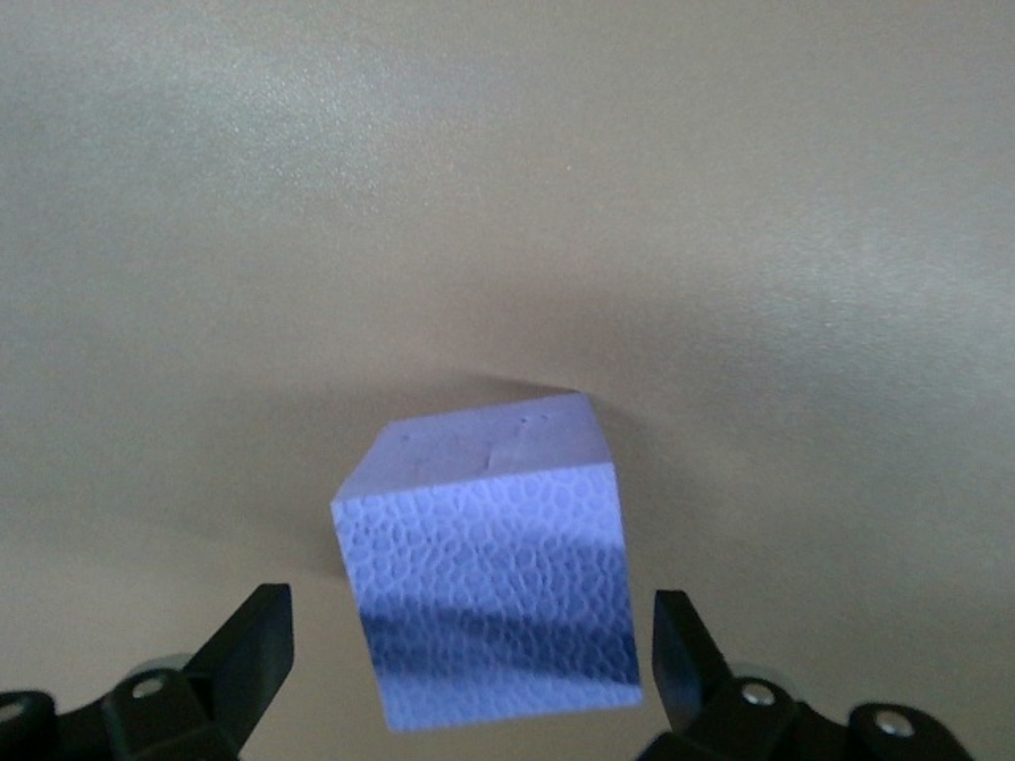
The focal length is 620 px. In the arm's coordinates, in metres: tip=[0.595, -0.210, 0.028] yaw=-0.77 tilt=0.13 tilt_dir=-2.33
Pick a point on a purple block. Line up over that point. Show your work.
Purple block: at (492, 563)
Where the gripper would land: (473, 619)
Gap right in the image ≈ 0.007 m
Gap up in the image ≈ 0.032 m
Image right, in the arm's axes = (cos(yaw), sin(yaw)) = (cos(-0.77), sin(-0.77)) = (0.718, -0.696)
Image up, in the arm's axes = (-sin(yaw), cos(yaw)) = (0.696, 0.718)
Move = gap right × image right + gap up × image up = 0.007 × (0.718, -0.696) + 0.032 × (0.696, 0.718) = (0.027, 0.018) m
New position = tip + move = (0.595, -0.210) + (0.027, 0.018) = (0.622, -0.192) m
Length of the move = √(0.027² + 0.018²) = 0.032 m
Already lined up (within 0.02 m)? 0.032 ≥ 0.02, so no
